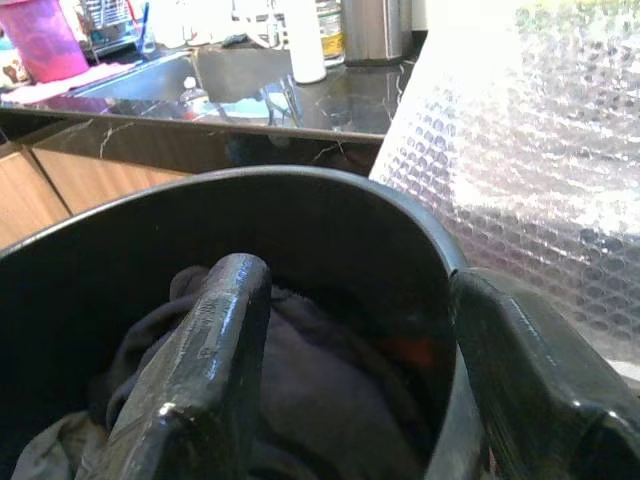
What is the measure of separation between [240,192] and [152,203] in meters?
0.063

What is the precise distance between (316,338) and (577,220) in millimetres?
141

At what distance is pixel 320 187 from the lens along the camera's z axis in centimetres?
24.3

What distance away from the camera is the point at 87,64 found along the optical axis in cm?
115.5

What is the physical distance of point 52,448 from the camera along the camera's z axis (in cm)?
25.3

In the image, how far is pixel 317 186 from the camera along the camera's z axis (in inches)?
9.64

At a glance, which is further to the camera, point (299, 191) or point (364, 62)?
point (364, 62)

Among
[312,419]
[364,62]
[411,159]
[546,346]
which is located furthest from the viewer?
[364,62]

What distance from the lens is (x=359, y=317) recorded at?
265mm

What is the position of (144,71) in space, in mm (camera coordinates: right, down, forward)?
(-471, -441, 1063)

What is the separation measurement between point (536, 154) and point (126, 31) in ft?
4.526

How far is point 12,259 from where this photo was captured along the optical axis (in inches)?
10.21

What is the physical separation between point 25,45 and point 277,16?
671 mm

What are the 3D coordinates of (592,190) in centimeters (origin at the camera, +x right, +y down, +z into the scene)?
(12.7, -2.4, 19.3)

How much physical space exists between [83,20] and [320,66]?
86.9 centimetres

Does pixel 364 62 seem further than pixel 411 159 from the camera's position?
Yes

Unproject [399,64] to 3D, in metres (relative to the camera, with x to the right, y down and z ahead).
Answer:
(0.129, -0.304, 0.705)

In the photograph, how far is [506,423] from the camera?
0.072 metres

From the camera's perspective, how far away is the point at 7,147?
1.035 meters

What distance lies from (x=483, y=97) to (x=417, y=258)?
0.304 ft

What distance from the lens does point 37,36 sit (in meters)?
1.050

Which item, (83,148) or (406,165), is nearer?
(406,165)

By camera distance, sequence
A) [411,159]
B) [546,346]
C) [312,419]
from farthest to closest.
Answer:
1. [411,159]
2. [312,419]
3. [546,346]
